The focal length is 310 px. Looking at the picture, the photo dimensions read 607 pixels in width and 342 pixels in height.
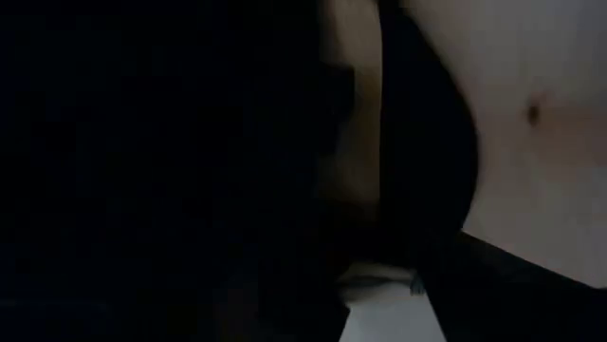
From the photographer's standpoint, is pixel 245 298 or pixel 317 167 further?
pixel 317 167

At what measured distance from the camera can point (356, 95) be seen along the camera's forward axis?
16.7 cm

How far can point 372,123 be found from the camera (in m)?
0.17

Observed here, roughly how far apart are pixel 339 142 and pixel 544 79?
3.66 inches

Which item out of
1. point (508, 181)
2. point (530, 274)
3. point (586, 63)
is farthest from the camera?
point (508, 181)

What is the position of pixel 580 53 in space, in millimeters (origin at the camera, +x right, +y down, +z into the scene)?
(97, -43, 107)

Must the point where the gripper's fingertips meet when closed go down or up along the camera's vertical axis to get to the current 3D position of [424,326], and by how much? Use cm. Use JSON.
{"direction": "down", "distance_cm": 8.0}

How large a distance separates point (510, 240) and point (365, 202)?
7.2cm

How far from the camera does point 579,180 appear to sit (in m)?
0.12

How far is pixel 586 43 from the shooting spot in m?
0.11

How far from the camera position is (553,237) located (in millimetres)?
132

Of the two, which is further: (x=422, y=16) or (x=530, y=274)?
(x=422, y=16)

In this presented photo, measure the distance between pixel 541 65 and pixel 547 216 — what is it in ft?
0.21

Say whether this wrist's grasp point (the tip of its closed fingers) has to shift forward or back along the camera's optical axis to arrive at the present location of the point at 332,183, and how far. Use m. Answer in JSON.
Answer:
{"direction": "forward", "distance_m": 0.062}

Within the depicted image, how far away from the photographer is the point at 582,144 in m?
0.12

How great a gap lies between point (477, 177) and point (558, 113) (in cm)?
4.2

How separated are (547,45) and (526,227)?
0.08m

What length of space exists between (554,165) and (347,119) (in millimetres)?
94

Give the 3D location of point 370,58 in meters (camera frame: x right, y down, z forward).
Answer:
(0.034, -0.061, 0.159)

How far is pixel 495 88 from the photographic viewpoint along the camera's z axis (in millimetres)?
129

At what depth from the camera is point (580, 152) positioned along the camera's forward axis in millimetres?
116

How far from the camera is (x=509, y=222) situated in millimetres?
142

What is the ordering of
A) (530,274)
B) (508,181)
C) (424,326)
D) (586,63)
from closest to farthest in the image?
(530,274) < (586,63) < (508,181) < (424,326)

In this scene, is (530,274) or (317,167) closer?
(530,274)

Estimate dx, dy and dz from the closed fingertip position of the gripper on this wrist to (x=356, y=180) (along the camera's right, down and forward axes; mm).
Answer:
(18, -16, 64)

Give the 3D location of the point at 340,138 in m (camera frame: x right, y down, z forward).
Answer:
(0.019, -0.020, 0.170)

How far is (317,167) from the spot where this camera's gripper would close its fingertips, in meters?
0.06
